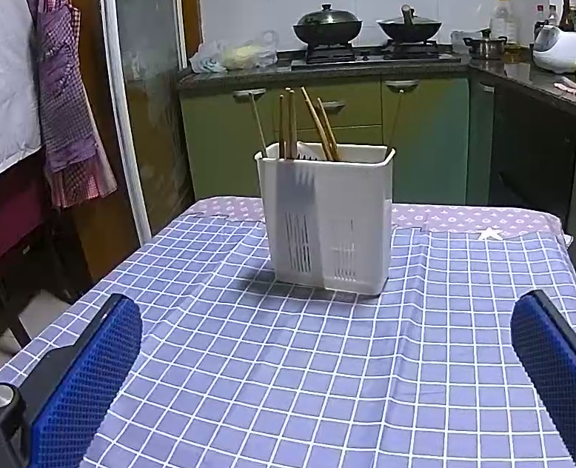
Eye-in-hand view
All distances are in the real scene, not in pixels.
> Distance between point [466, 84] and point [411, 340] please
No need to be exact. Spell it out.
One thousand six hundred seventy-nine millimetres.
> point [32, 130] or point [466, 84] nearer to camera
Point [32, 130].
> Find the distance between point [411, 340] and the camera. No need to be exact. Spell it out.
Four hundred thirty-five millimetres.
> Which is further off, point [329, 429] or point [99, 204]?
Point [99, 204].
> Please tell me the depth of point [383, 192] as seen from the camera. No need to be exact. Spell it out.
Four hundred fifty millimetres.
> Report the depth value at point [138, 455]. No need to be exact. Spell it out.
Three hundred thirty millimetres.
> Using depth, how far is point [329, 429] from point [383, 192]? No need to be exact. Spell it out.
Two hundred thirty-four millimetres.
